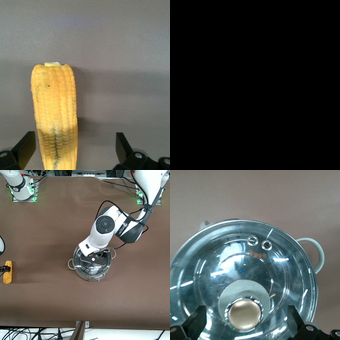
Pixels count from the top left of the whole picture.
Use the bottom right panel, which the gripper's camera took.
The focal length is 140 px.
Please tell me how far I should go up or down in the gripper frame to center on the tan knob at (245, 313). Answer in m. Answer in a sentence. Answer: Moving 0.004 m down aligns it.
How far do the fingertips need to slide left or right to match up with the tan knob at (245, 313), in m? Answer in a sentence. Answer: It's 0.002 m left.
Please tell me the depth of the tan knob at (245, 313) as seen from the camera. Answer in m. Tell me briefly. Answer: Roughly 0.159 m.
